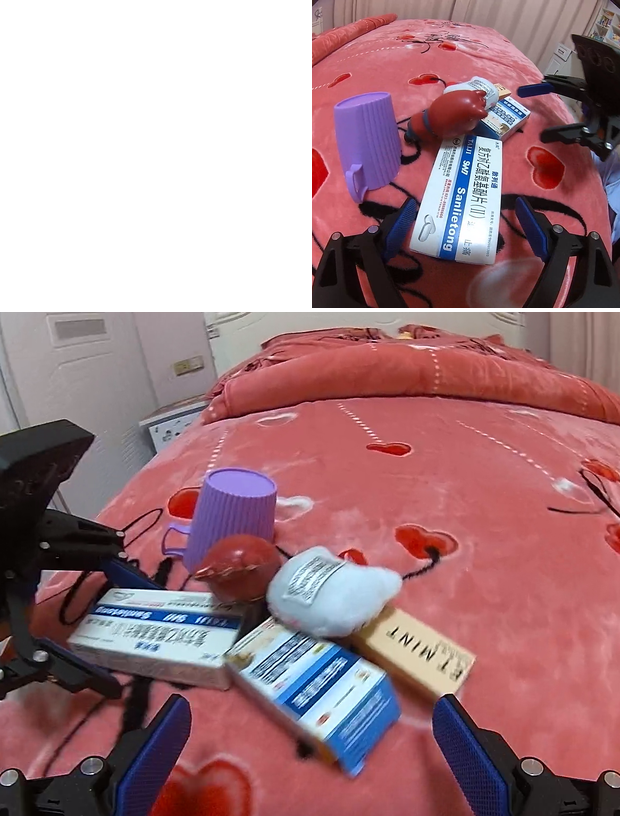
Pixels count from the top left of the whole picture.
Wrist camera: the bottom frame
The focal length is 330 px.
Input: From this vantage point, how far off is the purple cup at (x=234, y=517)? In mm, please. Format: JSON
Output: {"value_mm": 218}
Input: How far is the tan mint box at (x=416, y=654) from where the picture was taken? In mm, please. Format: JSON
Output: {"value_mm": 134}
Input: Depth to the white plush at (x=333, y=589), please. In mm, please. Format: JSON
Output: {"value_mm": 138}
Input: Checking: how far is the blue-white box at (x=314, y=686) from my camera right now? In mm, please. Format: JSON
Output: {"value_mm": 122}
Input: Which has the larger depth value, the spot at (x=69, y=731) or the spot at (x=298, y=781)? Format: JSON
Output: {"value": "spot at (x=69, y=731)"}
